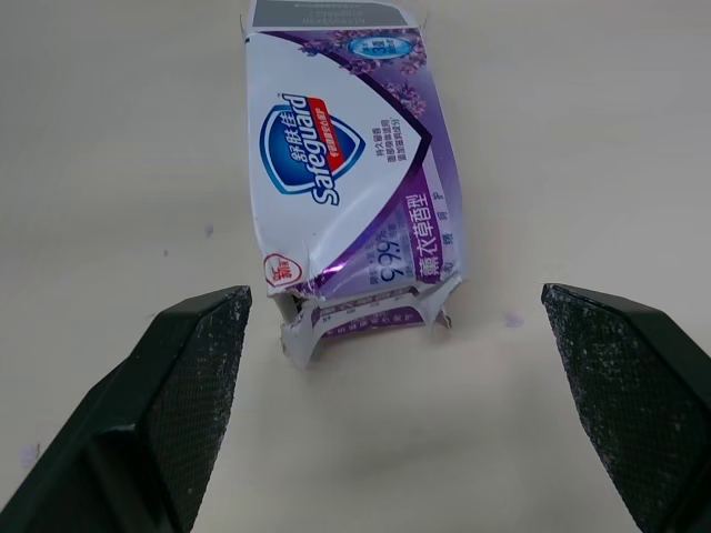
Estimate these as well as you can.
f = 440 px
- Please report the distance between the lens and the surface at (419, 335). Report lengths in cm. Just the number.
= 13.8
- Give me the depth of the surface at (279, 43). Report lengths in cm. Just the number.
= 13.1
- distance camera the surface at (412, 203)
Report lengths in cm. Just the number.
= 11.4
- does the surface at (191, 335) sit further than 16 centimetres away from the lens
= No.
